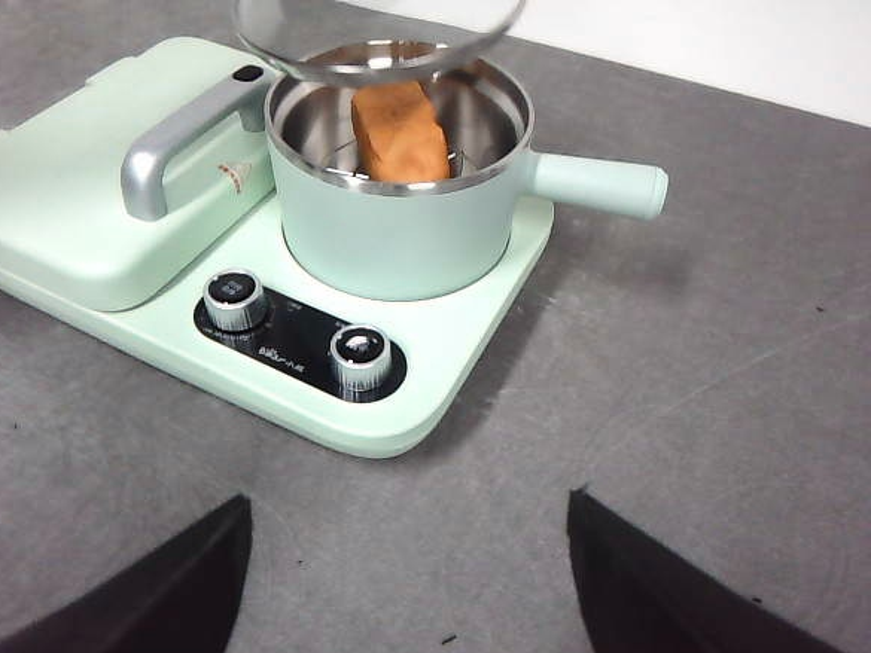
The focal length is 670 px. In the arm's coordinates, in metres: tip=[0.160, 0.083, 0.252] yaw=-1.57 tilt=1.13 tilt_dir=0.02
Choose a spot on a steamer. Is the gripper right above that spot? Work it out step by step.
Steamer: at (410, 208)
Where the gripper would land: below the picture
Error right in the picture: about -0.003 m
Error up in the picture: about 0.237 m
Picture right, in the arm's axes = (cos(yaw), sin(yaw)) = (cos(-1.57), sin(-1.57)) = (0.001, -1.000)
Picture up, in the arm's axes = (-sin(yaw), cos(yaw)) = (1.000, 0.001)
Move = error right * picture right + error up * picture up = -0.003 * (0.001, -1.000) + 0.237 * (1.000, 0.001) = (0.237, 0.003) m
Target = tip + move = (0.160, 0.083) + (0.237, 0.003) = (0.397, 0.086) m
Length of the move = sqrt(0.237^2 + 0.003^2) = 0.237 m
Lined up (within 0.02 m)? 0.237 >= 0.02, so no
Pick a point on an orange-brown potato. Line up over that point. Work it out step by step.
Orange-brown potato: at (398, 133)
Where the gripper would land: below the picture
Error right in the picture: about -0.010 m
Error up in the picture: about 0.296 m
Picture right, in the arm's axes = (cos(yaw), sin(yaw)) = (cos(-1.57), sin(-1.57)) = (0.001, -1.000)
Picture up, in the arm's axes = (-sin(yaw), cos(yaw)) = (1.000, 0.001)
Move = error right * picture right + error up * picture up = -0.010 * (0.001, -1.000) + 0.296 * (1.000, 0.001) = (0.296, 0.010) m
Target = tip + move = (0.160, 0.083) + (0.296, 0.010) = (0.456, 0.093) m
Length of the move = sqrt(0.296^2 + 0.010^2) = 0.296 m
Lined up before moving (within 0.02 m)? 0.296 >= 0.02, so no
